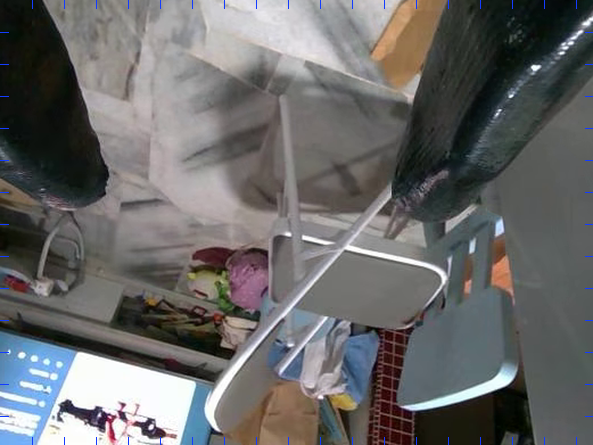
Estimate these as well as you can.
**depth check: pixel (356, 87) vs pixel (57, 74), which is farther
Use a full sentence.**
As for pixel (356, 87) and pixel (57, 74), the farther away is pixel (356, 87).

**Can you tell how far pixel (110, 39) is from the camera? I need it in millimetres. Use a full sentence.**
Relative to the camera, pixel (110, 39) sits at a depth of 1052 mm.

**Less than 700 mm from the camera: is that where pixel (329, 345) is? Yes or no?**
no

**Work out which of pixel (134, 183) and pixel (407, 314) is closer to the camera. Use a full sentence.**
The nearer to the camera, of pixel (134, 183) and pixel (407, 314), is pixel (407, 314).

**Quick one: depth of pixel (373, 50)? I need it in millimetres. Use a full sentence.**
Looking through the camera, pixel (373, 50) is about 976 mm away.

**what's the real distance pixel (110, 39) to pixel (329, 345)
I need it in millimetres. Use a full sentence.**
distance from pixel (110, 39) to pixel (329, 345) is roughly 1265 mm

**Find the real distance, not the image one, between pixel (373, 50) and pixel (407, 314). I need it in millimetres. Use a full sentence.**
The direct distance between pixel (373, 50) and pixel (407, 314) works out to 601 mm.

